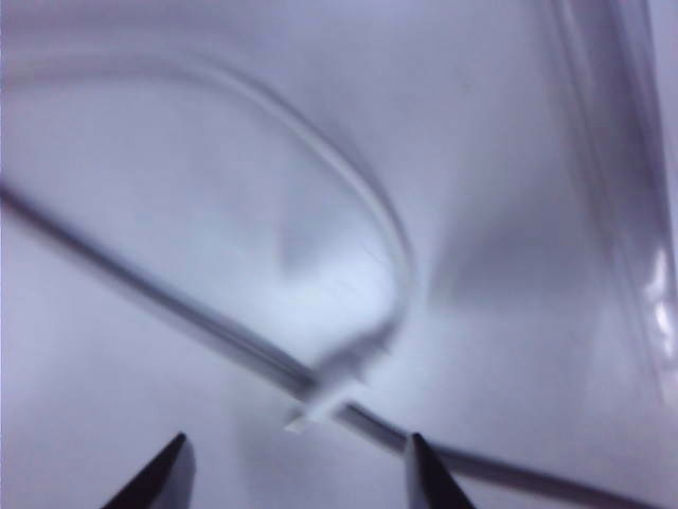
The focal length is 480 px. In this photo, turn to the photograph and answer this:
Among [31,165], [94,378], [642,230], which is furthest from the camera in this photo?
[94,378]

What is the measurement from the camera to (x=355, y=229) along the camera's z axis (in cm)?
11.7

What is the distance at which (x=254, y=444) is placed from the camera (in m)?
0.158

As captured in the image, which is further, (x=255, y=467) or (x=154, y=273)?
(x=255, y=467)

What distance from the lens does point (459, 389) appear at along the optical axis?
0.438 ft

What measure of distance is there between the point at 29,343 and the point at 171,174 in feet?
0.273

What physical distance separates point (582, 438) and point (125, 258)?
135 millimetres

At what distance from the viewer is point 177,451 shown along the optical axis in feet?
0.284

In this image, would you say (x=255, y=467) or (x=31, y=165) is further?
(x=255, y=467)

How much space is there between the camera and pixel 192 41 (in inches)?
4.12

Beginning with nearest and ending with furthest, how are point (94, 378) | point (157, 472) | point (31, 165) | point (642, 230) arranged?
point (157, 472) → point (642, 230) → point (31, 165) → point (94, 378)

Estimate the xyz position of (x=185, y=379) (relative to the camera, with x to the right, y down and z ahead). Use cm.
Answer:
(-4.9, 3.9, 15.0)

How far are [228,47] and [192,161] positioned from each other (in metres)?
0.028

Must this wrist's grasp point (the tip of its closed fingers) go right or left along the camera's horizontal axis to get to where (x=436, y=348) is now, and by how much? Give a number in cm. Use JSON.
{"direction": "right", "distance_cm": 3.3}

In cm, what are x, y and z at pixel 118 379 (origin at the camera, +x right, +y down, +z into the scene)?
(-7.3, 4.0, 15.5)

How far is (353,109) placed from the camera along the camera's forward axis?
0.344 ft

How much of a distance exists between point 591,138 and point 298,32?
0.209 feet

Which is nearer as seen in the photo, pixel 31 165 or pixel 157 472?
pixel 157 472

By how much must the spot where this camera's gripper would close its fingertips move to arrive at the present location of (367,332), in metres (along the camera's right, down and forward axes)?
(0.015, -0.016, 0.034)

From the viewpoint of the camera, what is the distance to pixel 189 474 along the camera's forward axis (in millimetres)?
92

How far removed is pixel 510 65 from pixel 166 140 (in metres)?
0.078

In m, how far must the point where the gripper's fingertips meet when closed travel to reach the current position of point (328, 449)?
0.063

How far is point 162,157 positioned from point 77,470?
0.135 meters

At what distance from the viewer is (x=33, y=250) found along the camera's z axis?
0.450 feet

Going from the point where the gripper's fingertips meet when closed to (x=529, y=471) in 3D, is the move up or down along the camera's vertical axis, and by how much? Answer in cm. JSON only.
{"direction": "down", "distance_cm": 2.7}

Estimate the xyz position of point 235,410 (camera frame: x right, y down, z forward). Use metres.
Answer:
(-0.034, 0.050, 0.152)

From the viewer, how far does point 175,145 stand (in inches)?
4.56
